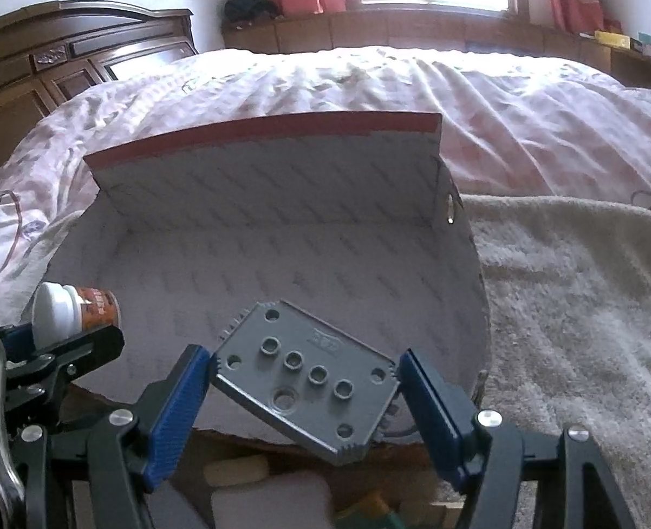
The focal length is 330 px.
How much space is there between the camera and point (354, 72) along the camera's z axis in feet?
1.46

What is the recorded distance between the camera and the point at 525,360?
0.515ft

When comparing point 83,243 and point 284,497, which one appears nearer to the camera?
point 284,497

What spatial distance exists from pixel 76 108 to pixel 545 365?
85.7 cm

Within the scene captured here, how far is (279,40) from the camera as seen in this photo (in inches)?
75.03

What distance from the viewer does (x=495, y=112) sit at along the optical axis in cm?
31.8

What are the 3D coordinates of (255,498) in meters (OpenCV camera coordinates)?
(-0.028, 0.101, 0.114)

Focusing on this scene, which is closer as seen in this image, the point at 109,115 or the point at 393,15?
the point at 109,115

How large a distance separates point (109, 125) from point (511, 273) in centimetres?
73.6

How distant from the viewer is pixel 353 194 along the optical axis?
21.9 cm

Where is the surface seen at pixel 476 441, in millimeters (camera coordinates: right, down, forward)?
(38, 43, 67)

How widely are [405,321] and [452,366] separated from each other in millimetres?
39

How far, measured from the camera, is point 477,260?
0.14 metres

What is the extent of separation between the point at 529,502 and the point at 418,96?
16.50 inches

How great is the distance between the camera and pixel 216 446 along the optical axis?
0.483 ft

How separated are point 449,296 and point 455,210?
48mm

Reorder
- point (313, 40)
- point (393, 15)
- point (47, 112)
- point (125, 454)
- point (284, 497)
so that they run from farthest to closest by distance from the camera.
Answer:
point (313, 40) → point (393, 15) → point (47, 112) → point (284, 497) → point (125, 454)

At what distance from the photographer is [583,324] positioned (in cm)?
16.2

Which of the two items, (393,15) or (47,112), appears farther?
(393,15)

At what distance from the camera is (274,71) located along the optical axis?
507mm

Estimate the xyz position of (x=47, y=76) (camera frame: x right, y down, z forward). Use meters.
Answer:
(-0.942, -0.659, 0.694)

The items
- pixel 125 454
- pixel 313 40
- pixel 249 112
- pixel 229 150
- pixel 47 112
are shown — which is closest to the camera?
pixel 125 454

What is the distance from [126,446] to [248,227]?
208 mm
